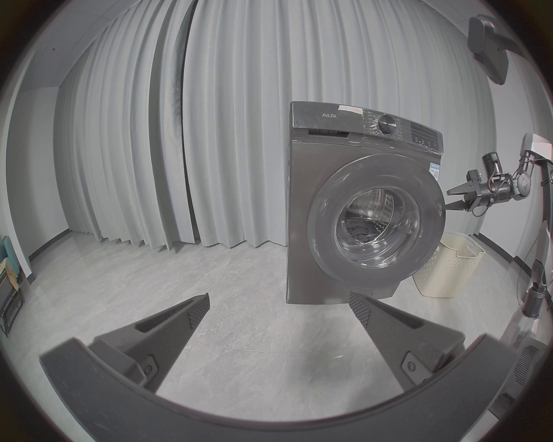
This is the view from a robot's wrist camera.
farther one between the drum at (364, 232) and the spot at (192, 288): the spot at (192, 288)
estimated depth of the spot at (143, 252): 1054 mm
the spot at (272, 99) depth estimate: 762 mm
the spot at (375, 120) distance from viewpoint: 343 mm
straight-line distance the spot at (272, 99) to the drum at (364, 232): 915 mm
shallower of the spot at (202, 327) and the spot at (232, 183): the spot at (202, 327)
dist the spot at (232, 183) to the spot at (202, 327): 877 mm
